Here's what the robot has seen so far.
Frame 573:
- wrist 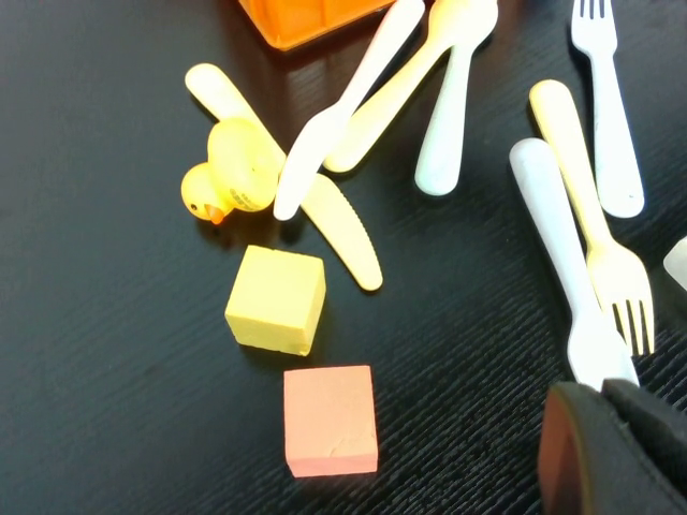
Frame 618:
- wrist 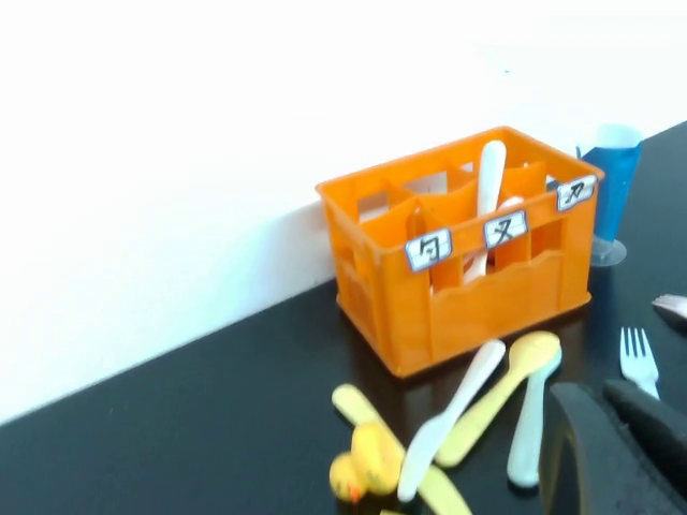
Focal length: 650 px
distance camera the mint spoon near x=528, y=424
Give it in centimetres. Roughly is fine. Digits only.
48

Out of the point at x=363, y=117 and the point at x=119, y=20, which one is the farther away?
point at x=363, y=117

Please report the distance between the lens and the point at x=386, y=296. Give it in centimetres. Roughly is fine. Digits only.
49

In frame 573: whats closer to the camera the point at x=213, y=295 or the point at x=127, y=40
point at x=213, y=295

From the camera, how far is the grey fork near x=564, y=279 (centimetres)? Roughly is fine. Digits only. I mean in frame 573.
32

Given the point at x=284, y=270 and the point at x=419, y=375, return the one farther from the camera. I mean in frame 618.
point at x=284, y=270

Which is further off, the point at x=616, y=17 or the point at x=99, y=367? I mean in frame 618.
point at x=616, y=17

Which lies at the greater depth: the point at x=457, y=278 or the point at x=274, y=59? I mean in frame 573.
point at x=274, y=59

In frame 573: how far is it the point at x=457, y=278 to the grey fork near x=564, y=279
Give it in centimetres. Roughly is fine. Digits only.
5

